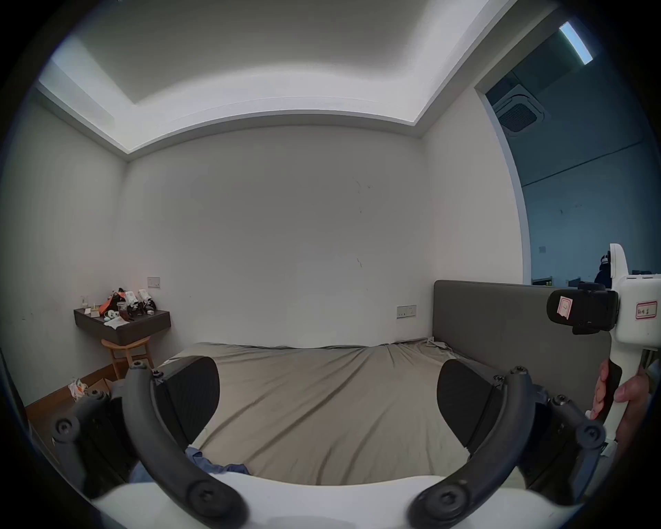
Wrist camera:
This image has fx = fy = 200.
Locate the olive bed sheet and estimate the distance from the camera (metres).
(321, 394), 0.8 m
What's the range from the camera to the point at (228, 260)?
It's roughly 1.4 m from the lens.
